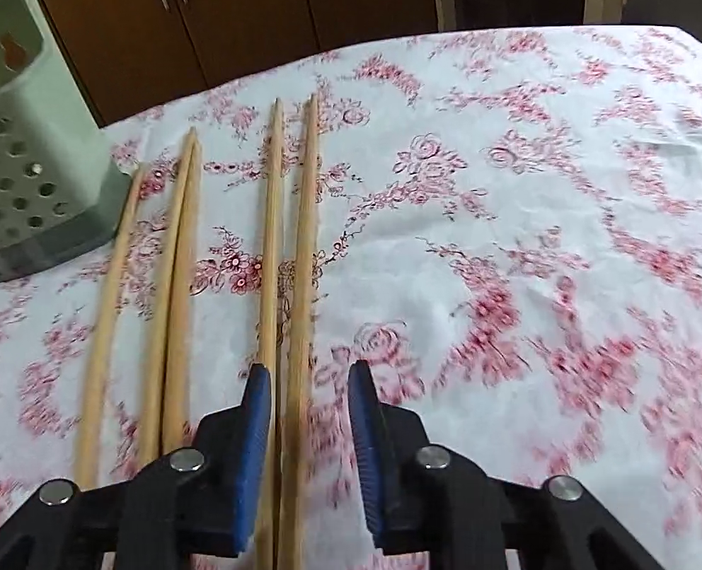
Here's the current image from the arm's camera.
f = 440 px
<question>What's the camera's distance to the point at (x=591, y=474), in mm? Just the number.</question>
<answer>118</answer>
<question>How far away from the viewer does the point at (x=238, y=61) sit, in mm? Just the number.</question>
<answer>1195</answer>
<question>What's the range from the camera to the point at (x=574, y=158), in mm? Just the number.</question>
<answer>205</answer>
<question>What's the difference between how far the point at (x=361, y=85) is and how far the point at (x=89, y=555) is from the camera, in mm? Just the number.</question>
<answer>207</answer>
<question>Camera distance of the point at (x=320, y=527), in mm? Just the number.</question>
<answer>120</answer>
<question>how far the point at (x=320, y=527) from the point at (x=574, y=158)
Report lengths in mm. Just the number.</question>
<answer>210</answer>
<question>In three-dimensional space, how far apart are the point at (x=591, y=474) and the point at (x=659, y=470), in mm? Just the number.</question>
<answer>28</answer>
<question>please estimate depth for the point at (x=659, y=470)
Report lengths in mm. Just the number.</question>
<answer>112</answer>
